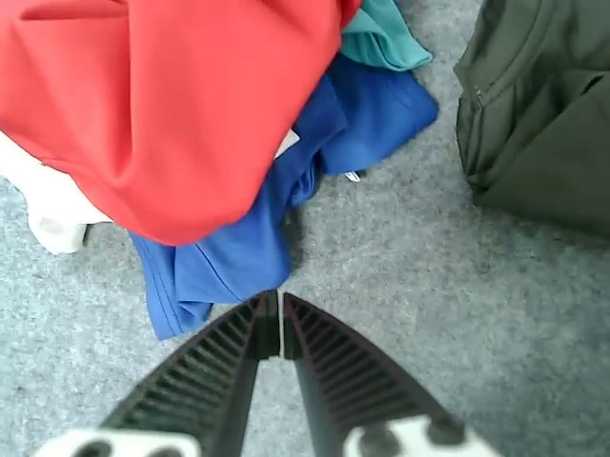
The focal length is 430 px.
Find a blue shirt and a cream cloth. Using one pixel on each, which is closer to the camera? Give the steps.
Blue shirt: at (286, 180), depth ≈ 24.8 cm
Cream cloth: at (48, 215), depth ≈ 27.9 cm
Comparison: 24.8 < 27.9
Closer to the camera: blue shirt
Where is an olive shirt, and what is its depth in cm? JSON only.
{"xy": [543, 105], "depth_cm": 22.3}
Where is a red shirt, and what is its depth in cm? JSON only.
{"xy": [162, 105], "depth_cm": 14.7}
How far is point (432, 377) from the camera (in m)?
0.241
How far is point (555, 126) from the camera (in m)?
0.209
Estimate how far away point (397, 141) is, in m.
0.236
